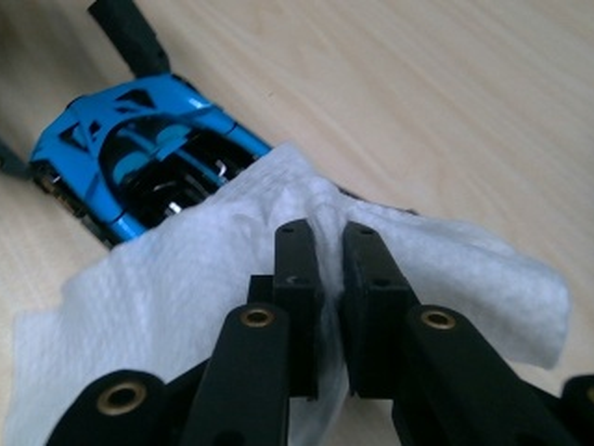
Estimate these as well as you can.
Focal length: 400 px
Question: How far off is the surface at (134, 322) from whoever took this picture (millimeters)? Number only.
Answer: 102

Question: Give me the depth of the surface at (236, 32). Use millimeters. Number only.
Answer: 218

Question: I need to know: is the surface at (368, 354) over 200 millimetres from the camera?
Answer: No

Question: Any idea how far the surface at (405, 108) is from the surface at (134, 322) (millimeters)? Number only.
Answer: 159

